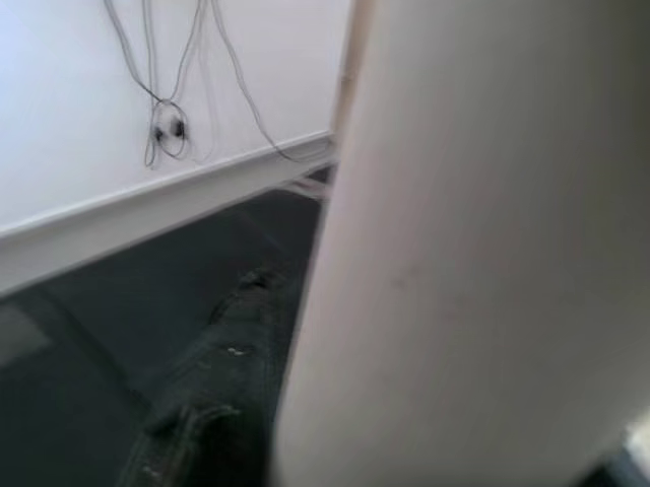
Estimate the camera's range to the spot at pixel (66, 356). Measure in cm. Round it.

approx. 32 cm

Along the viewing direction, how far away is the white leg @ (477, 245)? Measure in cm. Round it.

approx. 4 cm

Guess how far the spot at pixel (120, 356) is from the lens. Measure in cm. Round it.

approx. 32 cm

